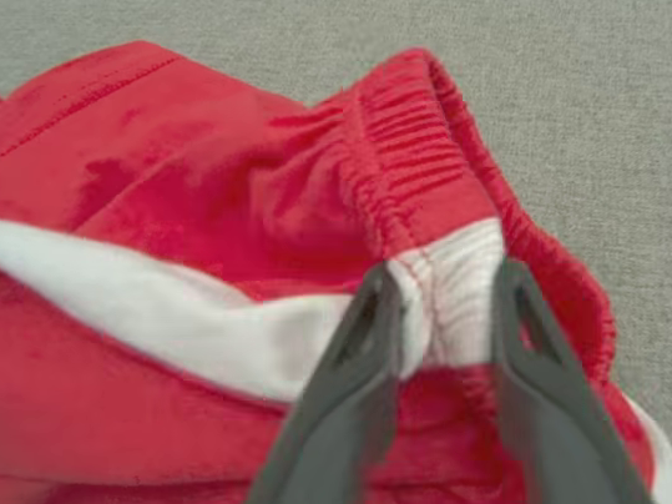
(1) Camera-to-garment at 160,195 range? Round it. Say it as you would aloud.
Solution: Fifteen centimetres.
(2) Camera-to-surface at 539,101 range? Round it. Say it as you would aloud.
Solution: Twenty-one centimetres.
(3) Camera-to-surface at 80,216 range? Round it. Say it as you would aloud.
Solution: Seventeen centimetres.
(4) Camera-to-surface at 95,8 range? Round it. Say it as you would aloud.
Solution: Thirty-one centimetres.
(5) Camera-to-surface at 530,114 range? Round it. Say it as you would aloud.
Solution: Twenty centimetres.
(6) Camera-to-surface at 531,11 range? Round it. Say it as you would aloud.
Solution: Twenty-four centimetres.
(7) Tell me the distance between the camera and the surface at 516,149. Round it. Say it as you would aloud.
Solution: Twenty centimetres.
